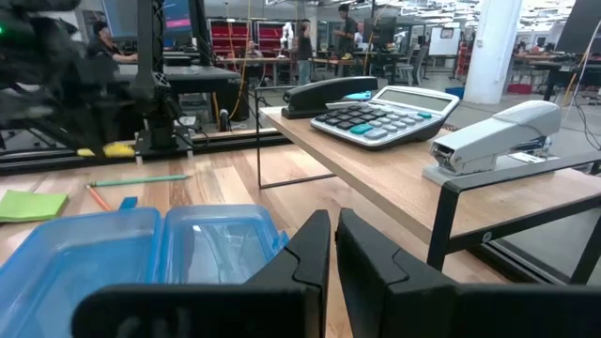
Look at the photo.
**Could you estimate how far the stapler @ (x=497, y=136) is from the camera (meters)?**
0.237 m

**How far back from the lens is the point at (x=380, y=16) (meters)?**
3.782 m

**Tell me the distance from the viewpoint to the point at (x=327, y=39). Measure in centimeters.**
374.0 cm

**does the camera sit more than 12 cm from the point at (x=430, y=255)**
Yes

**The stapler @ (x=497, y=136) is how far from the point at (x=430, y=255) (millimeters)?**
122 mm

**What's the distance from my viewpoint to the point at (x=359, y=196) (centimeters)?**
54.9 cm

